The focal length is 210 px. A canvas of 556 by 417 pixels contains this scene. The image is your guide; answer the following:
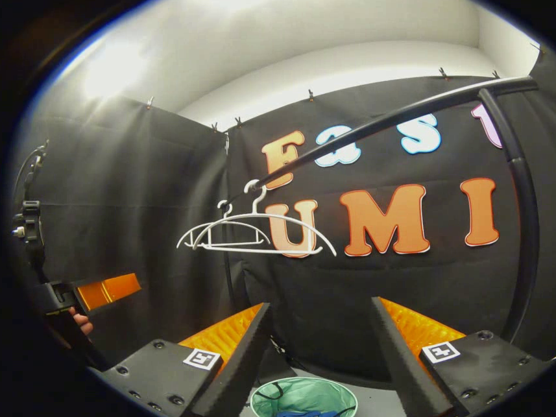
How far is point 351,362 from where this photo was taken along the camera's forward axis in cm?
83.3

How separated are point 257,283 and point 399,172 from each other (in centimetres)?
110.8

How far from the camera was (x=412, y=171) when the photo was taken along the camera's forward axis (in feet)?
2.423

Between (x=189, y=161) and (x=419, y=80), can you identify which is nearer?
(x=419, y=80)

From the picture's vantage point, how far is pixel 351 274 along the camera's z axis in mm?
869

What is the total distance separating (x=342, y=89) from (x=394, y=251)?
1.049 meters

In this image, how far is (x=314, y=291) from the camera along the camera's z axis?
100.9 centimetres

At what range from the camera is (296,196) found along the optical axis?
1076 millimetres

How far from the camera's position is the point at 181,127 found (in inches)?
48.17

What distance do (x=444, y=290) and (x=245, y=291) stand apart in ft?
3.928

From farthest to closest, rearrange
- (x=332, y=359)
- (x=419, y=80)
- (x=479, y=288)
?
(x=332, y=359) > (x=419, y=80) > (x=479, y=288)

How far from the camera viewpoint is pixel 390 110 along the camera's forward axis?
2.683 feet

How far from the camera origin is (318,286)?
3.253 feet

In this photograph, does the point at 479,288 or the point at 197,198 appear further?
the point at 197,198

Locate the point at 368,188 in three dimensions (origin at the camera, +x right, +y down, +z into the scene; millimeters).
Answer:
(396, -104, 852)

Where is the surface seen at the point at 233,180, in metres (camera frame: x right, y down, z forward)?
(-0.308, -0.213, 1.381)

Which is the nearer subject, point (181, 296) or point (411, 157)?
point (411, 157)

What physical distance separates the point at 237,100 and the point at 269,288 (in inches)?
82.71

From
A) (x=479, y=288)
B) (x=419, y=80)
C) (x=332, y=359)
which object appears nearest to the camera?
(x=479, y=288)

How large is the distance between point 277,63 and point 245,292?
253.8 cm

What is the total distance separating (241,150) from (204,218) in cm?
57.7

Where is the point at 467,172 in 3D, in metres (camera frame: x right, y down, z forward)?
(0.771, -0.187, 0.582)

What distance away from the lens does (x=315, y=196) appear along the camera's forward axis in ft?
3.309
